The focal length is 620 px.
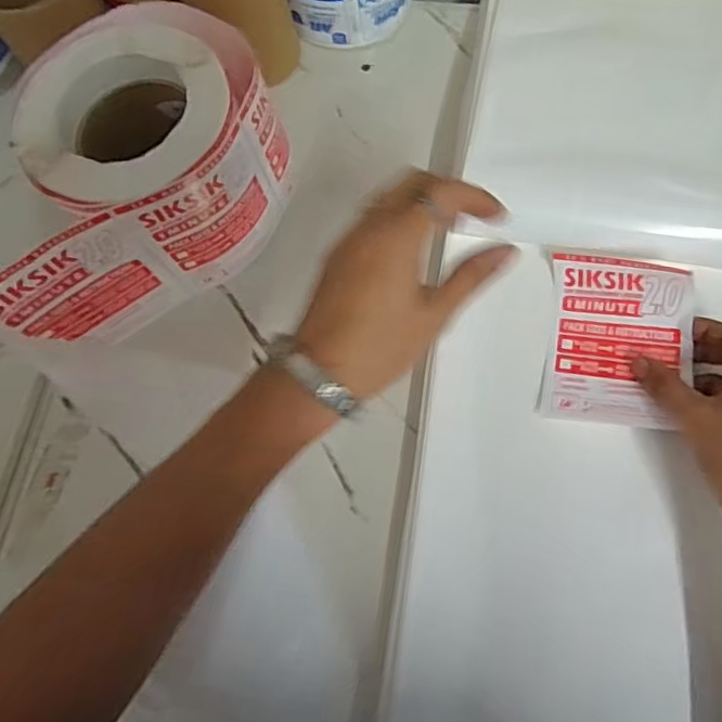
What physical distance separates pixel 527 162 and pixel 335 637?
0.33 m

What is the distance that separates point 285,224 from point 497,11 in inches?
9.94

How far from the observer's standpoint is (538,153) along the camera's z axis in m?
0.42

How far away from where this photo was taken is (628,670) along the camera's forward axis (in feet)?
1.25

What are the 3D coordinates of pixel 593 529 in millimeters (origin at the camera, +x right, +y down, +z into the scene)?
(148, 103, 398)

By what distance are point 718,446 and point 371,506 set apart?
0.722 feet

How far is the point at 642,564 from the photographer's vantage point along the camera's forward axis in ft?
1.27

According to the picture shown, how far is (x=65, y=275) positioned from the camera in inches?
15.75

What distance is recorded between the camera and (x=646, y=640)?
1.257ft

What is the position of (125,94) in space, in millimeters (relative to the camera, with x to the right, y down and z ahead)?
(-156, -179, 414)

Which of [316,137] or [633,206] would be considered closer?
[633,206]

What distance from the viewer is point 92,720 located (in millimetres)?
316

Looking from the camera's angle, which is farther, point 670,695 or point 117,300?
point 117,300

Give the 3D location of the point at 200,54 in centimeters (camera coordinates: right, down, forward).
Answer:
(-10.1, -19.4, 38.3)

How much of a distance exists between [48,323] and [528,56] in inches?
15.41

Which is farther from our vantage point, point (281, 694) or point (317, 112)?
point (317, 112)

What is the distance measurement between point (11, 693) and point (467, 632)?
230 mm

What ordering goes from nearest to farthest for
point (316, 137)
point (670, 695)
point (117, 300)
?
point (670, 695) → point (117, 300) → point (316, 137)

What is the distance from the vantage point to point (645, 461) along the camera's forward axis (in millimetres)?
392

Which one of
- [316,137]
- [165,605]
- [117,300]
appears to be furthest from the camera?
[316,137]

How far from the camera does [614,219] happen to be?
0.41 m

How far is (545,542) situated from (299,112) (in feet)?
1.26

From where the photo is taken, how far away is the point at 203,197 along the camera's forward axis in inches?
15.51
